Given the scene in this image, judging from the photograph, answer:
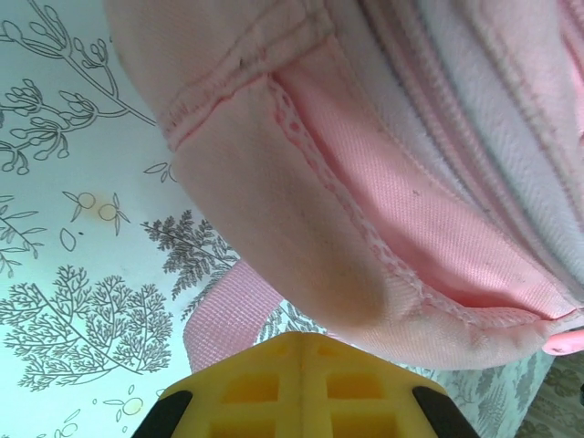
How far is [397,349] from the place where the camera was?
4.48 inches

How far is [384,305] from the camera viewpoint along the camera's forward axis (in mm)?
104

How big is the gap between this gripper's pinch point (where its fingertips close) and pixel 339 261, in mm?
26

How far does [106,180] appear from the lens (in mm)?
140

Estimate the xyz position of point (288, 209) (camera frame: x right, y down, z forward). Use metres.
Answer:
(-0.002, -0.003, 0.099)

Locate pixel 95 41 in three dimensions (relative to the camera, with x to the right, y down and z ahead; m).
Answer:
(-0.073, -0.065, 0.128)

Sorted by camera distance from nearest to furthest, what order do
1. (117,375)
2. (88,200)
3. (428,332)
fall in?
(428,332) → (88,200) → (117,375)

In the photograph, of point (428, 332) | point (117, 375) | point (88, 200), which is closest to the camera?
point (428, 332)

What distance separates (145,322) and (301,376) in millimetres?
119

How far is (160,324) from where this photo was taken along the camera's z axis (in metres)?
0.167

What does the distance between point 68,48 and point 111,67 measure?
0.046ft

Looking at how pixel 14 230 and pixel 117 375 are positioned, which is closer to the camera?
pixel 14 230

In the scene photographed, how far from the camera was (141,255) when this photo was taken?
0.155 metres

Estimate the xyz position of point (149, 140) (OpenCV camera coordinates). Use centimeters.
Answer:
(-6.0, -3.3, 14.7)

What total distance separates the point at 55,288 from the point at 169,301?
47mm

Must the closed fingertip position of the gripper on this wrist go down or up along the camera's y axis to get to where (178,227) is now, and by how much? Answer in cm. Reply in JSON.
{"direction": "up", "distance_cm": 3.1}

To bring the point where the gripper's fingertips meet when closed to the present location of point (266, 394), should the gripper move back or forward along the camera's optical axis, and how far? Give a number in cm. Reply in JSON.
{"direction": "back", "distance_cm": 2.1}

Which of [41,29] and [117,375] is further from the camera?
[117,375]

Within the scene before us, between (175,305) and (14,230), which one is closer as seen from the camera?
(14,230)

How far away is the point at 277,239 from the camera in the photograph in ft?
0.332

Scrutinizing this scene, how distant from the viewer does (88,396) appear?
0.154 meters

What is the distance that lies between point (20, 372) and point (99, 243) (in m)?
0.057

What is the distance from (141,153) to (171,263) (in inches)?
2.02

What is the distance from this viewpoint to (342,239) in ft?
0.327

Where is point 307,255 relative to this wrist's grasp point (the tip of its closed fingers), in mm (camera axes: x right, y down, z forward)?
(2, -24, 7)

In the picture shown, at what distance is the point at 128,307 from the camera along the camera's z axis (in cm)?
15.6

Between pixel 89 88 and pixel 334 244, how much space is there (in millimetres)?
107
